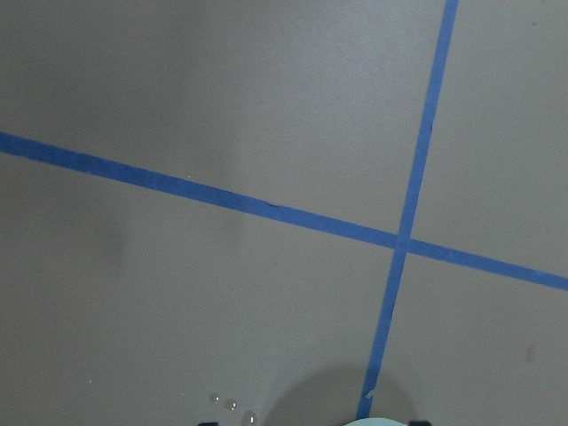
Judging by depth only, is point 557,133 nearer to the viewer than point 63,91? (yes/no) no
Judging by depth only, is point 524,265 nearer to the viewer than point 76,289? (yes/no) no
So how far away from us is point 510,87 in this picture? 30.3 centimetres
